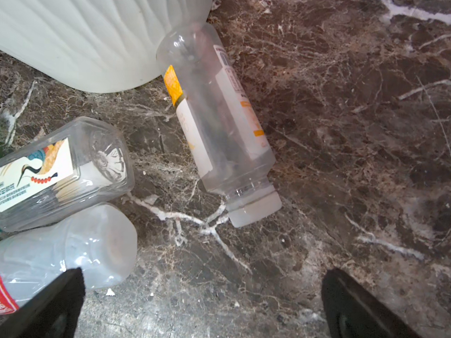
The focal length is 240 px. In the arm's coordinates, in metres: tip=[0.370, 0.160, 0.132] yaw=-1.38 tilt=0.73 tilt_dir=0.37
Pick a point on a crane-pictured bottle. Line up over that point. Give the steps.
Crane-pictured bottle: at (229, 146)
Spot straight below the gripper: (220, 243)
Error right in the image ~ 0.012 m
Error up in the image ~ 0.066 m
Image right, in the arm's axes = (cos(yaw), sin(yaw)) = (cos(-1.38), sin(-1.38)) = (0.190, -0.982)
Image up, in the arm's axes = (-sin(yaw), cos(yaw)) = (0.982, 0.190)
Move = error right * image right + error up * image up = 0.012 * (0.190, -0.982) + 0.066 * (0.982, 0.190) = (0.067, 0.001) m
New position = tip + move = (0.370, 0.160) + (0.067, 0.001) = (0.437, 0.161) m
Length of the move = sqrt(0.067**2 + 0.001**2) = 0.067 m
Lined up already (within 0.02 m)? 0.067 >= 0.02, so no
